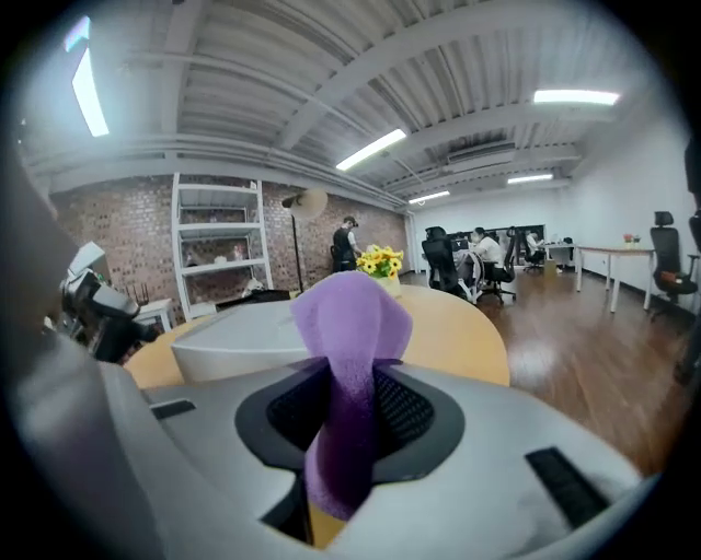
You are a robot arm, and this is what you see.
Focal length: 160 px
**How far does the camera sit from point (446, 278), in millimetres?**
about 1778 millimetres

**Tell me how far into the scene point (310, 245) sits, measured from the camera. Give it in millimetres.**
about 3022 millimetres

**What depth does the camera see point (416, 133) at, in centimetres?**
about 221.0 centimetres

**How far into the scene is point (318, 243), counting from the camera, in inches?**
about 123.9 inches

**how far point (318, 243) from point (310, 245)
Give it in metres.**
about 0.184 metres

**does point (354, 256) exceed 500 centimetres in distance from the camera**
no

